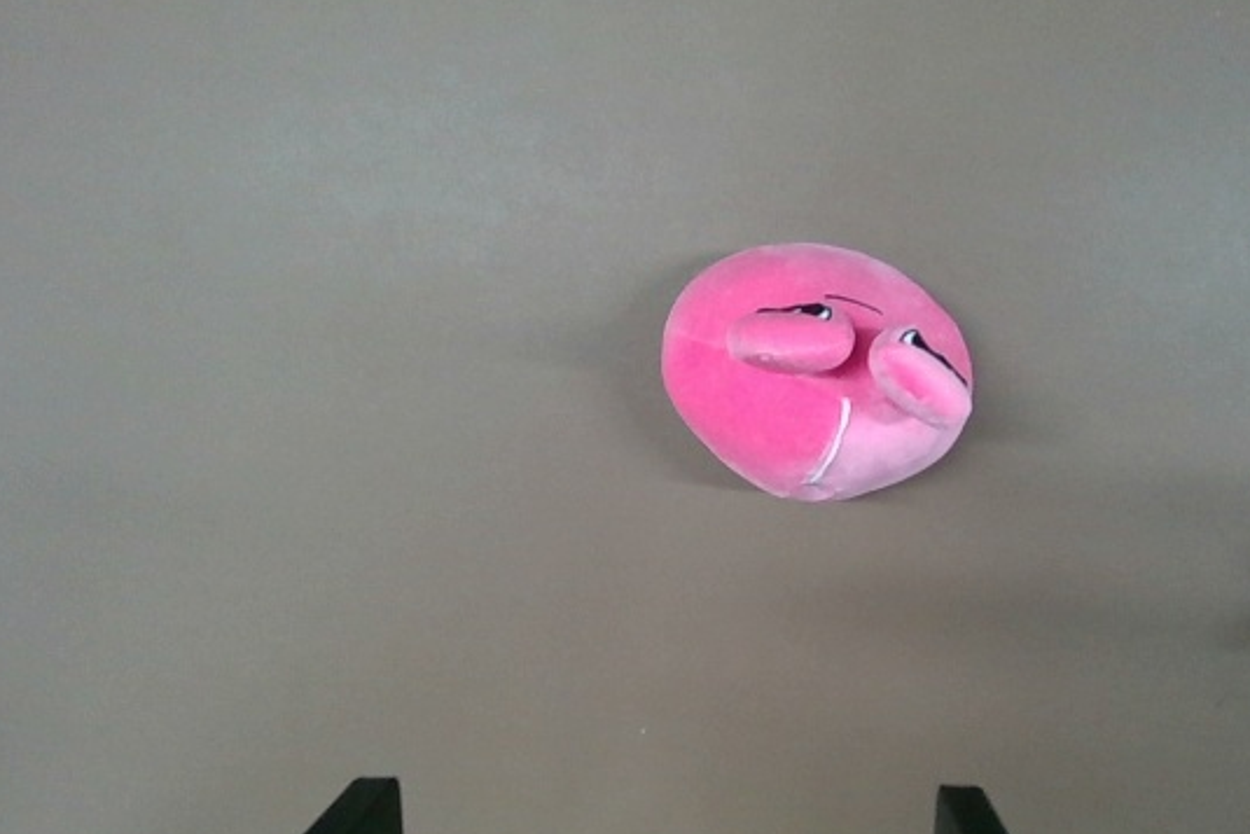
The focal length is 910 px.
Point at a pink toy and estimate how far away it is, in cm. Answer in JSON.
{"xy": [816, 367], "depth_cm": 44.1}
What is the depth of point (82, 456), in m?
0.652
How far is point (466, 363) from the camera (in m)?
0.626
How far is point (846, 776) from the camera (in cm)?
67.3
